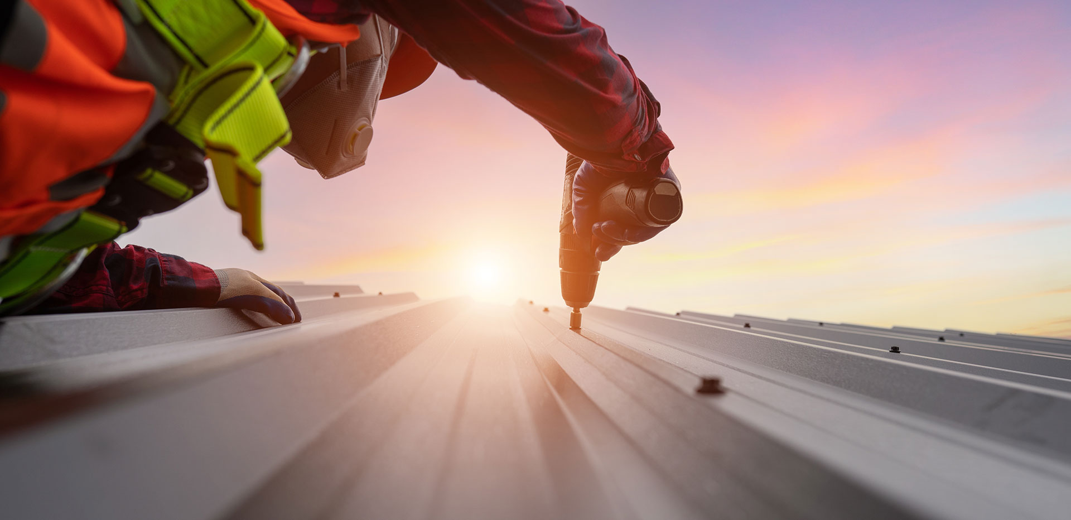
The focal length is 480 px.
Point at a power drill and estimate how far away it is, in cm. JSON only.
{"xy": [609, 207], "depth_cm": 57.8}
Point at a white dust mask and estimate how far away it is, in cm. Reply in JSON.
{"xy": [343, 104], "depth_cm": 40.8}
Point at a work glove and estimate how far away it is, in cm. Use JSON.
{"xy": [605, 227], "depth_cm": 60.4}
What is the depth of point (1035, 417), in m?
0.29
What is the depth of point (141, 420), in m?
0.22
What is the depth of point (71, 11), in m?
0.23
